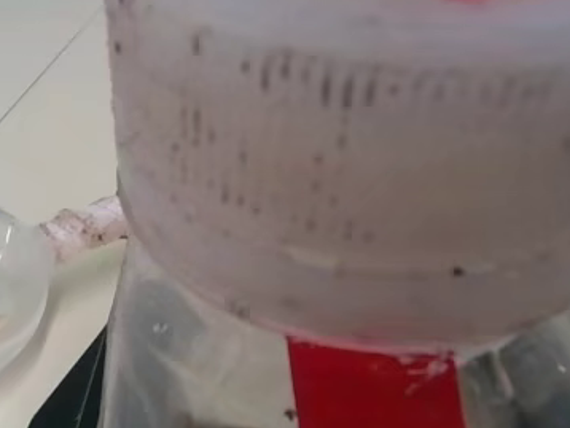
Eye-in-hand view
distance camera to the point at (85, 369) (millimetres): 74
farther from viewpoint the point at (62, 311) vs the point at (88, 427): point at (62, 311)
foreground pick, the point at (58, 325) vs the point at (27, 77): point at (58, 325)
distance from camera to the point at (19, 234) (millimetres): 225
